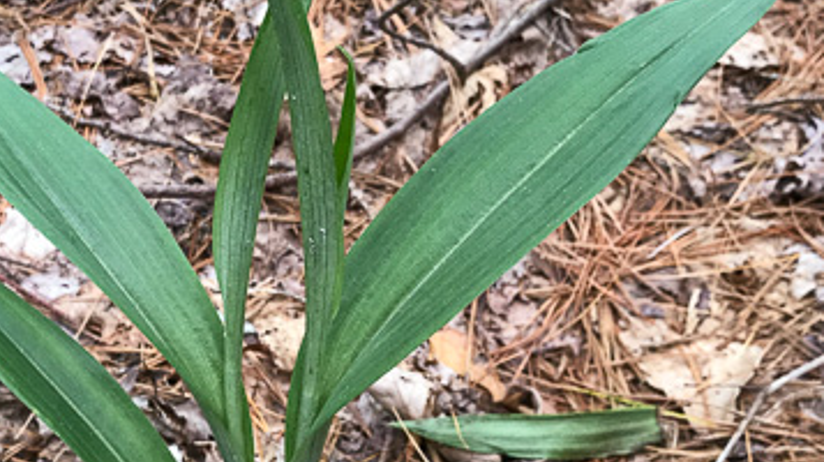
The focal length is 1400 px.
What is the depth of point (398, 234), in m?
0.374
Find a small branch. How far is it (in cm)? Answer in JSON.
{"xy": [363, 148], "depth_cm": 57.6}
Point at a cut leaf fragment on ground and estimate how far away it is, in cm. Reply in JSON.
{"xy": [545, 433], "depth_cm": 47.3}
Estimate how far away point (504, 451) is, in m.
0.468
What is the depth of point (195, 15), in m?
0.649
